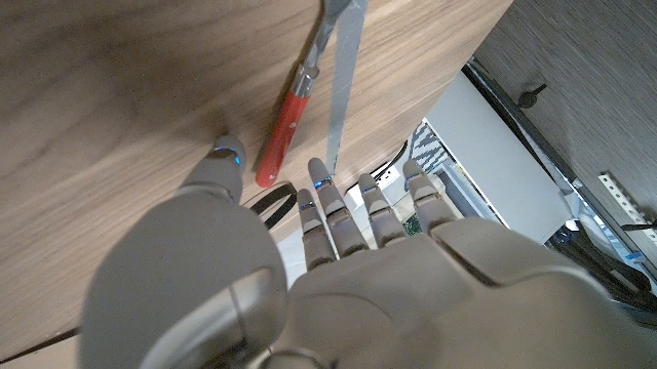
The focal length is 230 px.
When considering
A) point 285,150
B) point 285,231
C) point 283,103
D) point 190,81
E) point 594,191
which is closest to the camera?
point 190,81

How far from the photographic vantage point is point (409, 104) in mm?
318

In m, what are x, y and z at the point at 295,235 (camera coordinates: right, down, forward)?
(-0.083, 0.107, 0.617)

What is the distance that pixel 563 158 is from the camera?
139.6cm

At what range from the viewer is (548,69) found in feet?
4.014

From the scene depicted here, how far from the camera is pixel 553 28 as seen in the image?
1128mm

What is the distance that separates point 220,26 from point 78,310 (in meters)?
0.279

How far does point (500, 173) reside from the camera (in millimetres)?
1474

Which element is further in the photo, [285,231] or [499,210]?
[499,210]

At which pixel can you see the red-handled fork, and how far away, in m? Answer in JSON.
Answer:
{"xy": [291, 116], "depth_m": 0.145}

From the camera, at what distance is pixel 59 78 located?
0.239ft

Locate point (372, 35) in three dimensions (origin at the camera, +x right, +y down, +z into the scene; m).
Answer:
(0.030, -0.094, 0.148)

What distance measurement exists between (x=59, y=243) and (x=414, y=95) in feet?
1.145

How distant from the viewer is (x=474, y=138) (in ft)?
4.920

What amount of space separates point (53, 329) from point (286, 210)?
0.245m

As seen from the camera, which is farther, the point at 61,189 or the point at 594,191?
the point at 594,191

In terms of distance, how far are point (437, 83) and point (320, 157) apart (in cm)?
19.8

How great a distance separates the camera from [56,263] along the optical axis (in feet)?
0.469
